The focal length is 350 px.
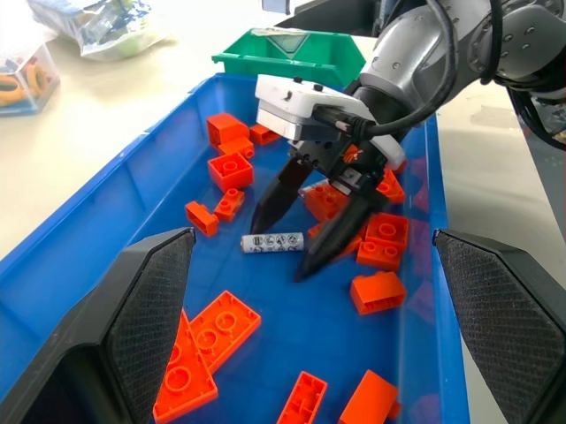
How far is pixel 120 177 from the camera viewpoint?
24.6 cm

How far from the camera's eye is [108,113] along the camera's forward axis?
1.453ft

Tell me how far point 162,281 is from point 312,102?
0.437ft

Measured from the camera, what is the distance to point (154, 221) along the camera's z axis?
28.0 centimetres

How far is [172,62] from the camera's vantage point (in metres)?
0.573

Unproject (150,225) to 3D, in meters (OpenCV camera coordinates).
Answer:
(-0.103, 0.008, 0.275)

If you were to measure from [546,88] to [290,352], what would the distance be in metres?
0.250

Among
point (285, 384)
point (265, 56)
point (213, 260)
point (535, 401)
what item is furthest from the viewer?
point (265, 56)

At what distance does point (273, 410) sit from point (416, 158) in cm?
22.0

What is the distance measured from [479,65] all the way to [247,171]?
184 mm

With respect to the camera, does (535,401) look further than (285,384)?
No

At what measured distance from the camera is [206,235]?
0.270 meters

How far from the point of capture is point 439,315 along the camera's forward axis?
6.32 inches

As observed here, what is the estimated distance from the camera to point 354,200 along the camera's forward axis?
0.752 ft

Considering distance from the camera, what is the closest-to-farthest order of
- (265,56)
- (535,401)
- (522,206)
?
(535,401), (522,206), (265,56)

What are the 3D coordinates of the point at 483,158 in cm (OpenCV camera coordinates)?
(21.6, -6.1, 37.0)

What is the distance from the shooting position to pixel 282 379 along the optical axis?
0.193 metres

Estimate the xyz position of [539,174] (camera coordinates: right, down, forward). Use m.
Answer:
(0.265, -0.042, 0.353)

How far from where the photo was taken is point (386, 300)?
22.0 cm

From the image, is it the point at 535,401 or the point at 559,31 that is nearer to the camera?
the point at 535,401

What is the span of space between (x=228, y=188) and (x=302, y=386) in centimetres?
17.2

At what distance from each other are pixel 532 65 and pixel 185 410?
29.0 centimetres
